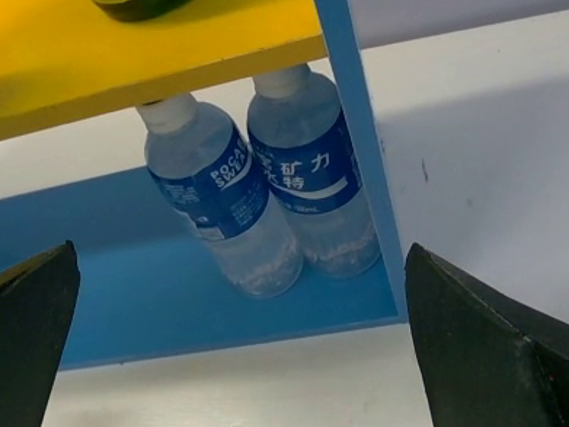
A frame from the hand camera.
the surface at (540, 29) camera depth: 54.8 cm
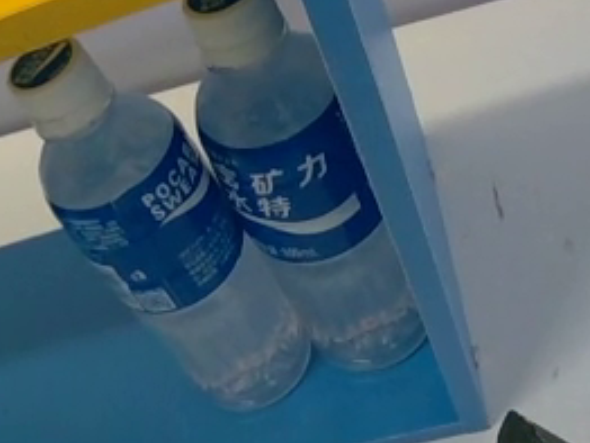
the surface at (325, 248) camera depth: 36.1 cm
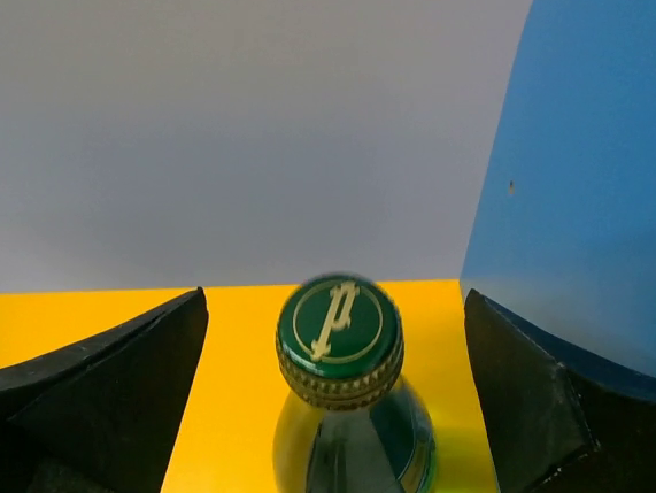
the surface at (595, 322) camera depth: 13.0 cm
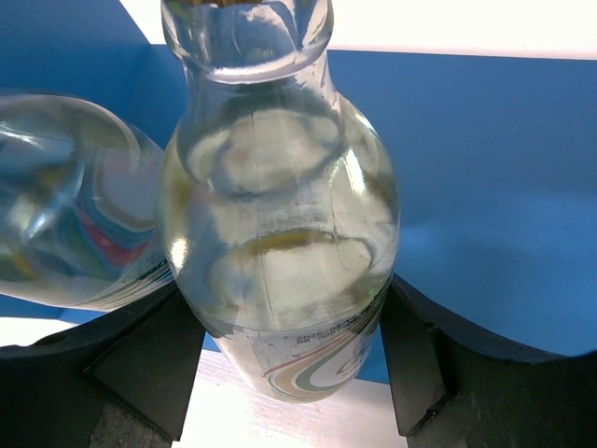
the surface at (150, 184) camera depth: 10.9 cm
